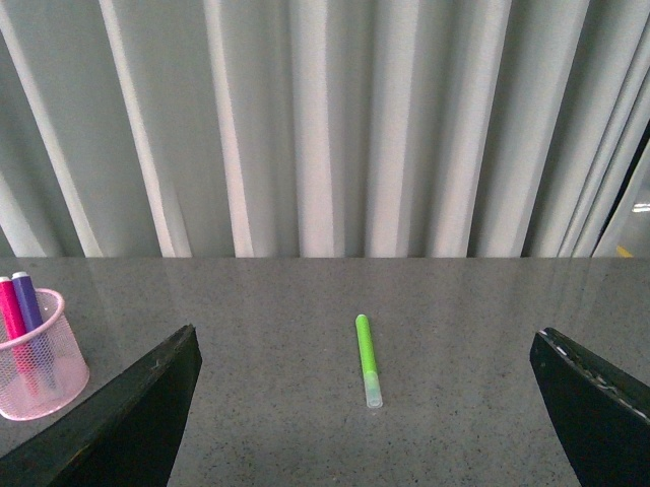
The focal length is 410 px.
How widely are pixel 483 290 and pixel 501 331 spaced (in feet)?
0.300

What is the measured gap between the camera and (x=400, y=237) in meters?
0.653

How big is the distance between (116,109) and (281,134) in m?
0.243

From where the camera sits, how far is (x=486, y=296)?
1.868 feet

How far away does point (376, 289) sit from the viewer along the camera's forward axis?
0.587m

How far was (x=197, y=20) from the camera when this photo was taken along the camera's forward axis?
1.724 ft

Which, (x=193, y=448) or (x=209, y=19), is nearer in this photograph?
(x=193, y=448)

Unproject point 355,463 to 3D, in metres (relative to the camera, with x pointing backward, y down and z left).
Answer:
(-0.353, 0.189, -0.027)

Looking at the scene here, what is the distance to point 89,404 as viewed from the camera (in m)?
0.071

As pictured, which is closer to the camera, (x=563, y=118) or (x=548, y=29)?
(x=548, y=29)

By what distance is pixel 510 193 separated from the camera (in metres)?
0.601

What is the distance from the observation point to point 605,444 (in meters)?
0.076

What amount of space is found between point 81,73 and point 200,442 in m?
0.501

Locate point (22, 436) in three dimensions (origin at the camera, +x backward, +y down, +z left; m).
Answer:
(-0.374, 0.176, 0.282)

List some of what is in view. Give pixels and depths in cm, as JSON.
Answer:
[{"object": "cup", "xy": [36, 366], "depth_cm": 37.1}, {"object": "green marker", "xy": [368, 357], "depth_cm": 45.1}]

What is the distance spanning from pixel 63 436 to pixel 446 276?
60.0cm

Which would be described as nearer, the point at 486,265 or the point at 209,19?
the point at 209,19

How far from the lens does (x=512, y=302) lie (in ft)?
1.826
